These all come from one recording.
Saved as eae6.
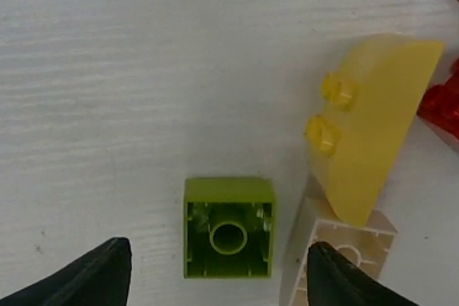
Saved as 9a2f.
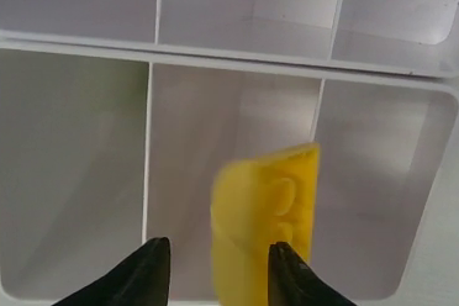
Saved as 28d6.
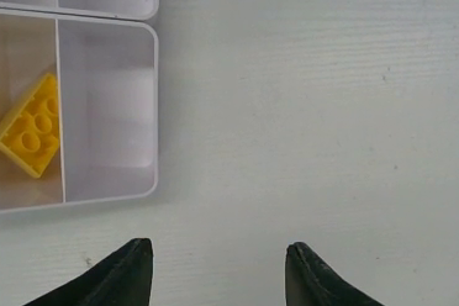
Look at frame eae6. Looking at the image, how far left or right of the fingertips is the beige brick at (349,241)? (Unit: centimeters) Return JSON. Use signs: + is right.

{"right_cm": 4.7}

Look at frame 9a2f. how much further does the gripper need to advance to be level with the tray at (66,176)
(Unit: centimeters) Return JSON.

{"value_cm": 4.9}

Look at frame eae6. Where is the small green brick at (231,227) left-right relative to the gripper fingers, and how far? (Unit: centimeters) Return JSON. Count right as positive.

{"right_cm": 0.5}

